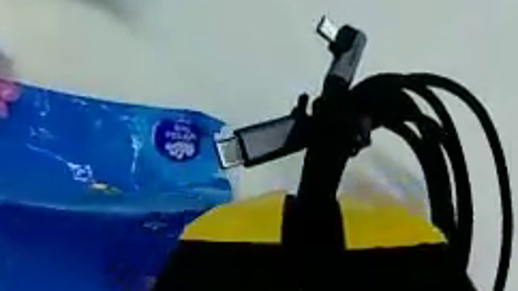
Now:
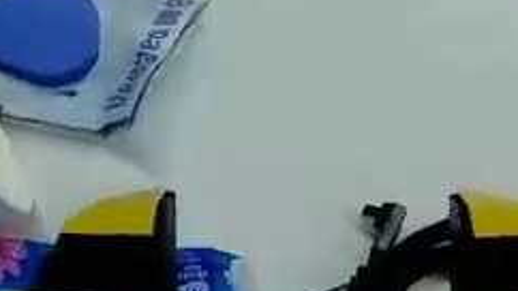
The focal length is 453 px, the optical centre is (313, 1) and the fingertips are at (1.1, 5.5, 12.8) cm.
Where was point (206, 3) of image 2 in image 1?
out of view
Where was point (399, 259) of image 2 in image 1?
[361, 102]
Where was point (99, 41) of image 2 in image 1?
out of view
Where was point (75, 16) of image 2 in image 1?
out of view
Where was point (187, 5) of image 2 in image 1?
out of view
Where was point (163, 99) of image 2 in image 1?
out of view
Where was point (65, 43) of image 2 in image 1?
out of view
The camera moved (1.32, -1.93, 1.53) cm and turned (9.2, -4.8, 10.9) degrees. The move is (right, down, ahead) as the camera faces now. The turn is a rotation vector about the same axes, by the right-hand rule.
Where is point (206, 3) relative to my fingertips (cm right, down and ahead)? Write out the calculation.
In image 1: out of view, so can't triangulate
Estimated depth ~ 26.3 cm
Right of the camera = (x - centre x) * depth / focal length = (206 - 313) * 26.3 / 453 = -6.2 cm
Down from the camera = (y - centre y) * depth / focal length = (3 - 1) * 26.3 / 453 = 0.1 cm
From the fingertips = (right, down, depth) - fingertips = (-6.2, 0.1, 26.3) - (1.1, 5.5, 12.8) = (-7.3, -5.4, 13.5) cm
Between the fingers? no
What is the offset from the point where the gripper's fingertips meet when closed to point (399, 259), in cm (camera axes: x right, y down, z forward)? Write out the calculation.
In image 1: (361, 102)
Lens distortion: too large to triangulate
Estimated depth ~ 15.0 cm
Right of the camera ~ 3.3 cm
Down from the camera ~ 9.9 cm
From the fingertips = (right, down, depth) - fingertips = (3.3, 9.9, 15.0) - (1.1, 5.5, 12.8) = (2.2, 4.4, 2.2) cm
Between the fingers? no
